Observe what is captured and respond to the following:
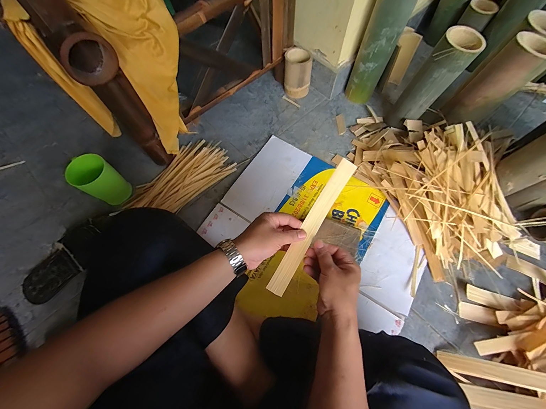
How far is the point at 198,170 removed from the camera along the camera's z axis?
0.67 meters

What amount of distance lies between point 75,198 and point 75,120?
279 millimetres

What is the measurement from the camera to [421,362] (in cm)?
34.3

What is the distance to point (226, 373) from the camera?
399 mm

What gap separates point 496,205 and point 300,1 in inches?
29.93

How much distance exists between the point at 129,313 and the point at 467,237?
725 mm

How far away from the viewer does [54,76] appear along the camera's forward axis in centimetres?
50.7

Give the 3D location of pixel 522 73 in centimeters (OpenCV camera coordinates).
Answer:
(54.6, -28.7, 50.8)

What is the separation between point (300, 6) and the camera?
0.69 metres

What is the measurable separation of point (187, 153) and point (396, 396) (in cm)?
71.3

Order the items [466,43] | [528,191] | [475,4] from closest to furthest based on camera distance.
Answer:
[466,43], [528,191], [475,4]

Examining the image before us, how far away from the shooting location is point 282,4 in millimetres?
613

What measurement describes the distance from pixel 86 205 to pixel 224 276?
552 mm

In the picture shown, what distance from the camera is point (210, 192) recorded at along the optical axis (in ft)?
2.19

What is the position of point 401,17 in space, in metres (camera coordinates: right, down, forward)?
(0.313, -0.458, 0.567)

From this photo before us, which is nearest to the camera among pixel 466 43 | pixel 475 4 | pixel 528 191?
pixel 466 43

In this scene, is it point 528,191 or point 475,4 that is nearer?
point 528,191

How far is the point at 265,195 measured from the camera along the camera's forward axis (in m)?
0.66

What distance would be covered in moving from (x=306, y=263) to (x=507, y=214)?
1.717 ft

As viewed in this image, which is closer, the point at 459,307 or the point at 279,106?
the point at 459,307

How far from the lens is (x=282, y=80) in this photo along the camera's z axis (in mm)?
803

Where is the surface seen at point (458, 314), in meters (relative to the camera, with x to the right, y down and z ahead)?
(0.433, 0.257, 0.542)

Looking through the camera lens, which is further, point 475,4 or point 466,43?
point 475,4
